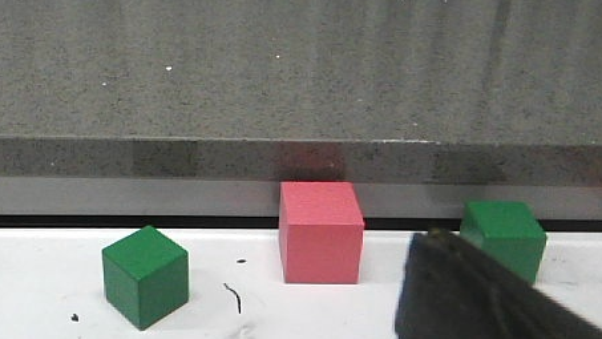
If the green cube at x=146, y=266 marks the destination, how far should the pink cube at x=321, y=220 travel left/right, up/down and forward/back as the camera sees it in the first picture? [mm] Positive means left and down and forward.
+133, +29, -31
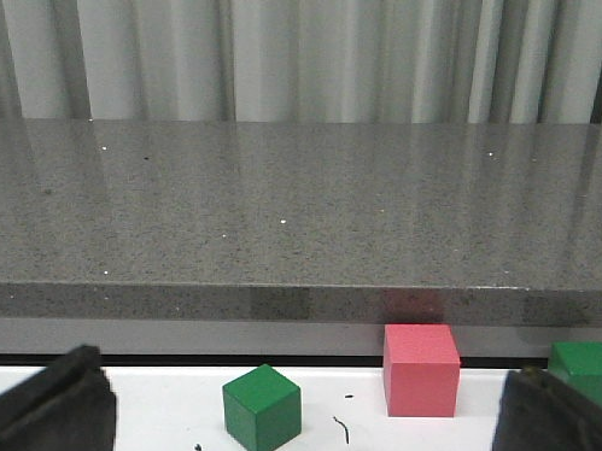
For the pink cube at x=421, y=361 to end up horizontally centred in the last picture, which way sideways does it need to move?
left
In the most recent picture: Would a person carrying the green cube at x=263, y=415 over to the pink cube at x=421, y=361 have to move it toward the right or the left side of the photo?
right
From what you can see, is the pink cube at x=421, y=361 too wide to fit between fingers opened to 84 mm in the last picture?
No
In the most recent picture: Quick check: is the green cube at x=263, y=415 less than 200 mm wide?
Yes
